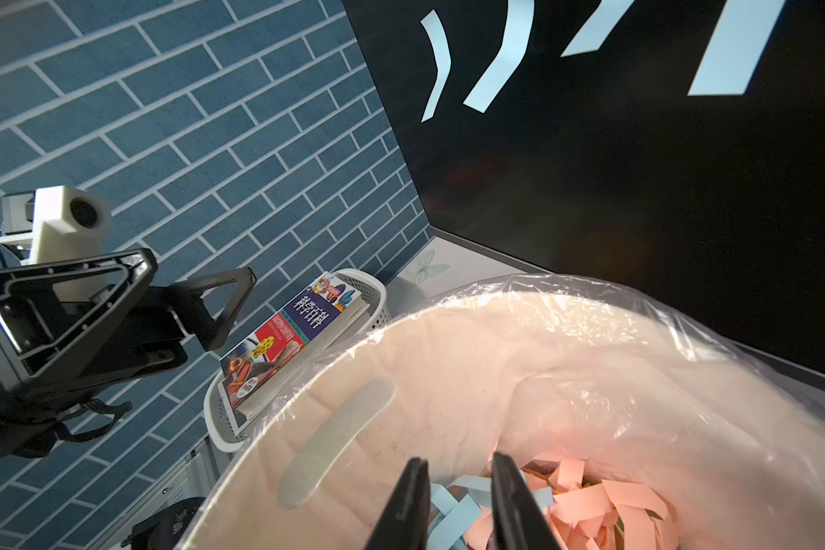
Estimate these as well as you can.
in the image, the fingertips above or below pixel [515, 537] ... above
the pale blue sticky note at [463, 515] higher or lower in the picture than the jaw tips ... lower
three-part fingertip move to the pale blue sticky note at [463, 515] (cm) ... right by 1.0; down by 18.9; forward by 9.4
